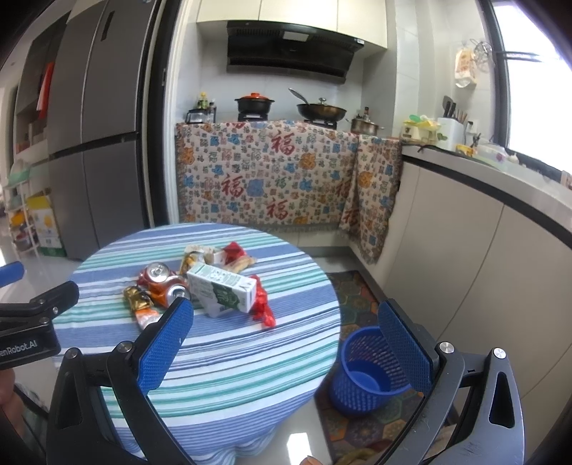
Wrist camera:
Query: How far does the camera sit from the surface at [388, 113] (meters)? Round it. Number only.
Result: 1.12
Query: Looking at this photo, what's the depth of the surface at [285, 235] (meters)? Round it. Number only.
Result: 1.27
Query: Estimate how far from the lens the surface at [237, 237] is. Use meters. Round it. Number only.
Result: 0.64
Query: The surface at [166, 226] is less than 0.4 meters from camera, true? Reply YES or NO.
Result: NO.
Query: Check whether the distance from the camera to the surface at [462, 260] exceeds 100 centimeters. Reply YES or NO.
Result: NO.
